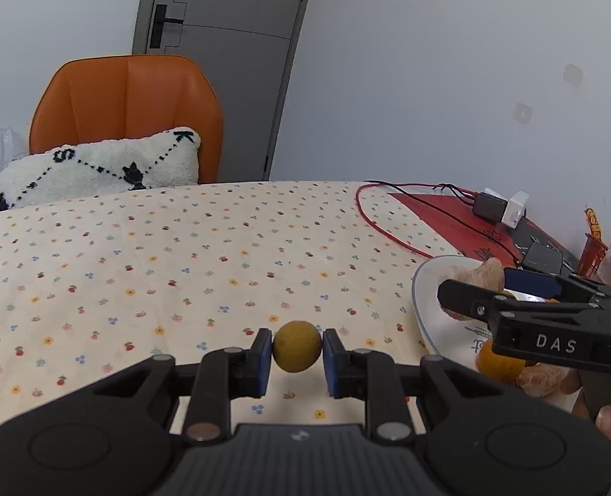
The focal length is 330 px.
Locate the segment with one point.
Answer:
(489, 268)

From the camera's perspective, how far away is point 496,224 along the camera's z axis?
57.9cm

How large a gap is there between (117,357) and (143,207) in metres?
0.21

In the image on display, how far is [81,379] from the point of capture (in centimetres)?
15.7

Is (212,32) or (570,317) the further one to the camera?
(212,32)

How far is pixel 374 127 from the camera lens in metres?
1.20

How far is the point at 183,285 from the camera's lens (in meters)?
0.25

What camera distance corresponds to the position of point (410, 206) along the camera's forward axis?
0.51m

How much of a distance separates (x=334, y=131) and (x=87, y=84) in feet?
3.54

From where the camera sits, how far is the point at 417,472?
0.05m

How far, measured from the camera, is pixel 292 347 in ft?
0.47

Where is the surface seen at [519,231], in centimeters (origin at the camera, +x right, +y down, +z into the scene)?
(46.7, -4.0, 59.6)

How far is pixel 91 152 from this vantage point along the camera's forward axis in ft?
1.77

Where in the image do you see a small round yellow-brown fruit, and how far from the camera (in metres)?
[297, 346], 0.143 metres

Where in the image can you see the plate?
(428,300)

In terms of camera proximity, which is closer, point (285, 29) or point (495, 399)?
point (495, 399)

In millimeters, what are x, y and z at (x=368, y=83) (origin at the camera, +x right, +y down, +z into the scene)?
(256, -667, 1182)

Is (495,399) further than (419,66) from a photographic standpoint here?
No

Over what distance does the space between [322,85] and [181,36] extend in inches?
29.87

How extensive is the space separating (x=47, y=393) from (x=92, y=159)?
55.5cm
